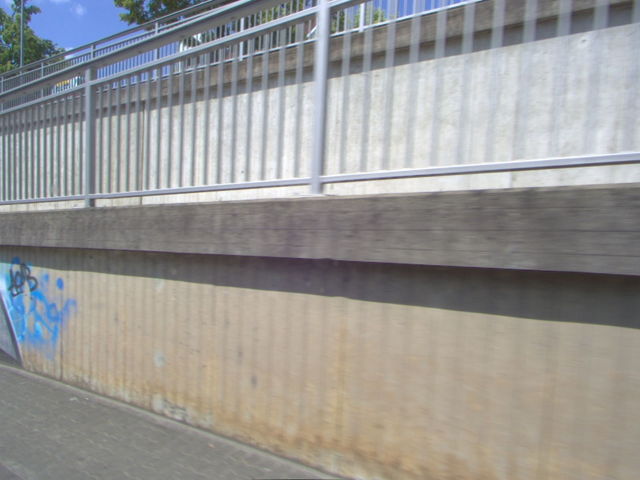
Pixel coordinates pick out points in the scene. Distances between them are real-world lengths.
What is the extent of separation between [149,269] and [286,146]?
144 cm

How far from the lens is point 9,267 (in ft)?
13.6

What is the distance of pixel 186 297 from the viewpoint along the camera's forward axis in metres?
2.82

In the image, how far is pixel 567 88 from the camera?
184 cm

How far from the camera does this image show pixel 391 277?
83.1 inches

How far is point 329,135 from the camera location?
2.23m

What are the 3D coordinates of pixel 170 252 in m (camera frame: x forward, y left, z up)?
(2.76, 1.08, -0.09)

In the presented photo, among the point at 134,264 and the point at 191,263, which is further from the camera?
the point at 134,264

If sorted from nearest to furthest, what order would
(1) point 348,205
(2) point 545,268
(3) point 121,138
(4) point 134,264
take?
(2) point 545,268, (1) point 348,205, (4) point 134,264, (3) point 121,138

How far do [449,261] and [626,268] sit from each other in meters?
0.64

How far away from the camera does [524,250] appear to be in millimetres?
1739

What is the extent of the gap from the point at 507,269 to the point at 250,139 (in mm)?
1733

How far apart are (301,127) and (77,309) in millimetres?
2732

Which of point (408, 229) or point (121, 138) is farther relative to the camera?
point (121, 138)

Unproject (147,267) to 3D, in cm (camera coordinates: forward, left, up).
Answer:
(304, 138, -21)

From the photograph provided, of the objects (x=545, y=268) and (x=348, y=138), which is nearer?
(x=545, y=268)

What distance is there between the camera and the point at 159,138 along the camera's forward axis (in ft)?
10.0

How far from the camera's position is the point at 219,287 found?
2.67 m

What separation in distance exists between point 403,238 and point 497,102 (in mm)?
748

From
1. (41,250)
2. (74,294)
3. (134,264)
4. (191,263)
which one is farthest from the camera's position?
(41,250)

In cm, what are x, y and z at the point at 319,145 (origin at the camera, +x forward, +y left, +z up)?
(237, 1, 55)

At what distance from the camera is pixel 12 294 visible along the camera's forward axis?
4127 millimetres

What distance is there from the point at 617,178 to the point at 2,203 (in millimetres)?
7014
